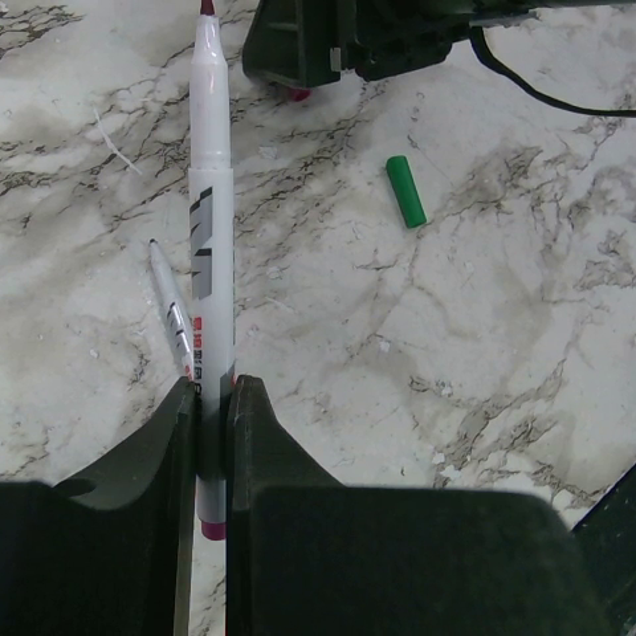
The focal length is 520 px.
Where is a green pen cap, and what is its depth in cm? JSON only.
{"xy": [399, 171], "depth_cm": 29.9}
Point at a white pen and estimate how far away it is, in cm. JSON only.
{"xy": [210, 175], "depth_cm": 10.8}
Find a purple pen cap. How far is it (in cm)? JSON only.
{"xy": [213, 530], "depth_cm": 12.7}
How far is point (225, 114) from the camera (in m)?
0.11
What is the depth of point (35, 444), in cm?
21.6
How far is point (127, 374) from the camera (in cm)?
23.5
